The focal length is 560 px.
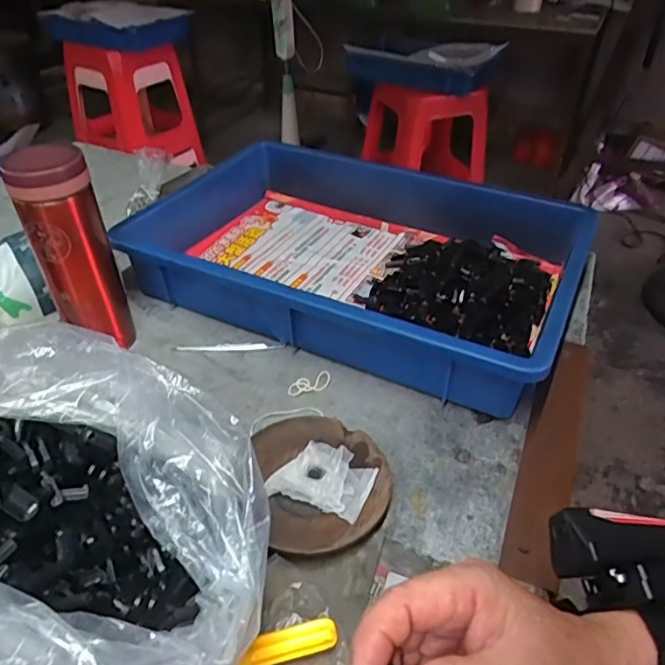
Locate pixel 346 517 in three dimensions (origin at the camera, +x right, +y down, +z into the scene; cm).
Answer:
(0.9, 12.8, 38.6)

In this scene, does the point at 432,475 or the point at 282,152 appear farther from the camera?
the point at 282,152

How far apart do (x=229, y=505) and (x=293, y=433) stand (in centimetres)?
14.0

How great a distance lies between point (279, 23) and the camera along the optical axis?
2.128 meters

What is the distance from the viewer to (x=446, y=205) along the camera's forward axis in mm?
683

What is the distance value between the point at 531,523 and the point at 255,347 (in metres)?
0.286

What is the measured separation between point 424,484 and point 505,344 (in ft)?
0.568

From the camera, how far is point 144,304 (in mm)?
595

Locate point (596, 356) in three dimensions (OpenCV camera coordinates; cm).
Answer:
(71.0, 6.5, 150.2)

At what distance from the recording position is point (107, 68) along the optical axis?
1947 mm

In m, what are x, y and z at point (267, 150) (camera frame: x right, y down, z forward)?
(-0.086, -0.241, 0.739)

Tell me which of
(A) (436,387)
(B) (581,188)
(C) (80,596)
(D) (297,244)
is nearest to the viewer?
(C) (80,596)

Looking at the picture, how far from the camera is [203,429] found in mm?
320

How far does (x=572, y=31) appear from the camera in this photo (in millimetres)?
1850

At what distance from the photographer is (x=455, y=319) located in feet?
1.753

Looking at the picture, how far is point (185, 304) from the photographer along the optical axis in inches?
22.75

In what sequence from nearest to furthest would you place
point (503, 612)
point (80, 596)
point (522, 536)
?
point (503, 612)
point (80, 596)
point (522, 536)

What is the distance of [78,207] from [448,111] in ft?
5.445

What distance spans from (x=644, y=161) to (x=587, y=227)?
1797mm

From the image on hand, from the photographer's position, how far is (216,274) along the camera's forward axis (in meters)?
0.501

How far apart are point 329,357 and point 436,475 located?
0.151 metres

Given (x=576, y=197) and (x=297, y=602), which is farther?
(x=576, y=197)

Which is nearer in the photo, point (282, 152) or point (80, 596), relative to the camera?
point (80, 596)
